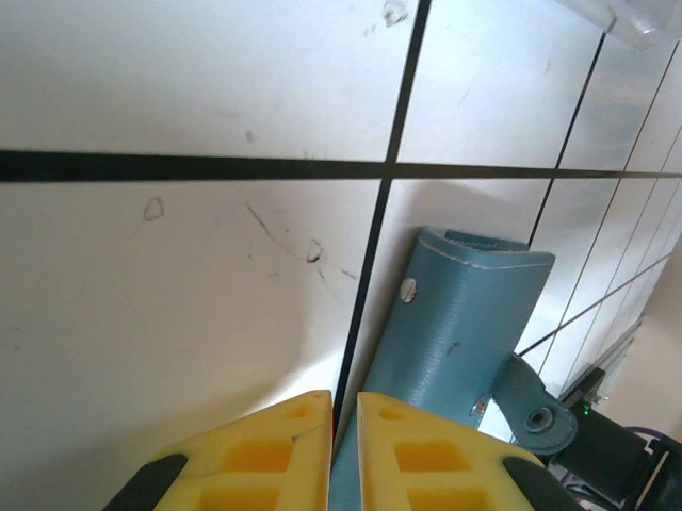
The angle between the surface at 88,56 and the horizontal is 0 degrees.
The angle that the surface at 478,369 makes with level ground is 2 degrees.
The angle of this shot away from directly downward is 50 degrees.
